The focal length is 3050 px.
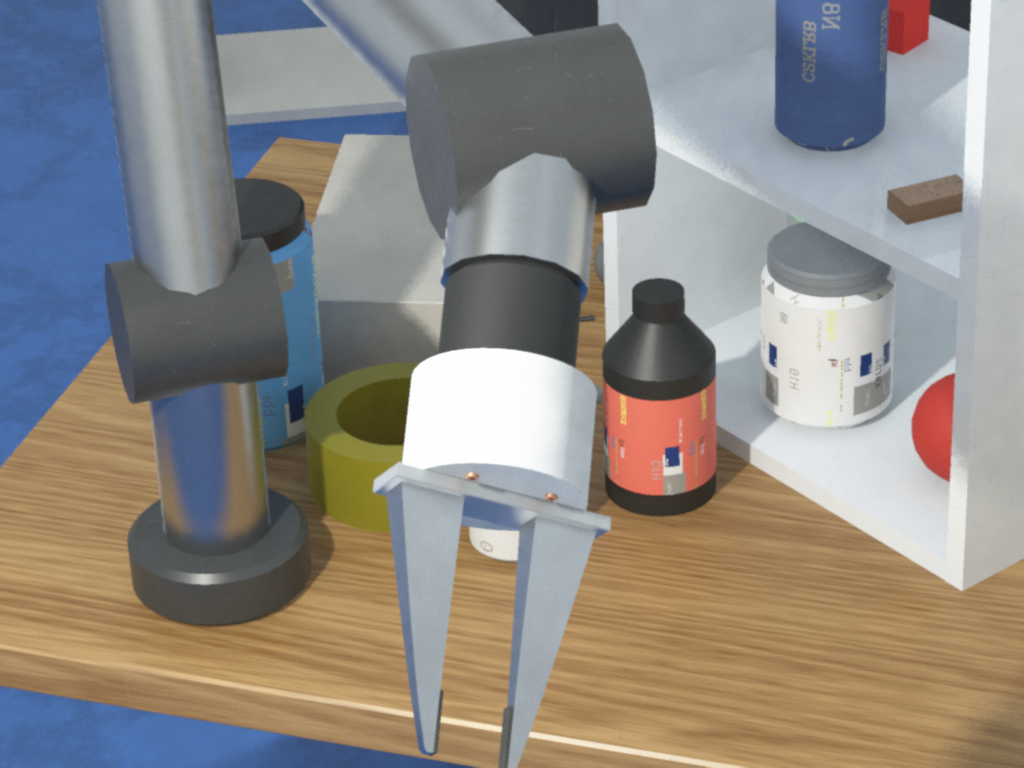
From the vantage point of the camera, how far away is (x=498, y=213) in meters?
1.20

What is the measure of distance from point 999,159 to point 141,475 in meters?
0.57

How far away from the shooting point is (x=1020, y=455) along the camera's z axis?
1.68 meters

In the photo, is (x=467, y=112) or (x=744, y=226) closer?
(x=467, y=112)

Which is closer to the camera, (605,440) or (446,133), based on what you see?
(446,133)

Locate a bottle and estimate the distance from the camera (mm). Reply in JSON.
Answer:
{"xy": [659, 406], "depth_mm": 1733}

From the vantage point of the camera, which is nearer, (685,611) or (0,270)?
(685,611)

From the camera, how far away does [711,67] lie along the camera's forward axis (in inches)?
72.44

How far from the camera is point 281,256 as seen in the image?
1.78 metres

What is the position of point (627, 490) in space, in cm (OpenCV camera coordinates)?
(6.7, 6.2, 177.0)

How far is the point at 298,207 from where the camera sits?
5.900 ft

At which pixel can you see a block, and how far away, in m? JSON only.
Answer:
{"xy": [927, 199], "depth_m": 1.659}

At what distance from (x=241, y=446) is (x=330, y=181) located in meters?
0.39

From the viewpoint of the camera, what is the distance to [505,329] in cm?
118.6

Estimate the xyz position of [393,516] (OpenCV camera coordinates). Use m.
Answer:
(-0.045, 0.051, 1.169)

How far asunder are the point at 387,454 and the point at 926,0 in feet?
1.42

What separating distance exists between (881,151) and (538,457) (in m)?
0.63

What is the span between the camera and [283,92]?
3925mm

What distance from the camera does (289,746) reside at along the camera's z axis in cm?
277.1
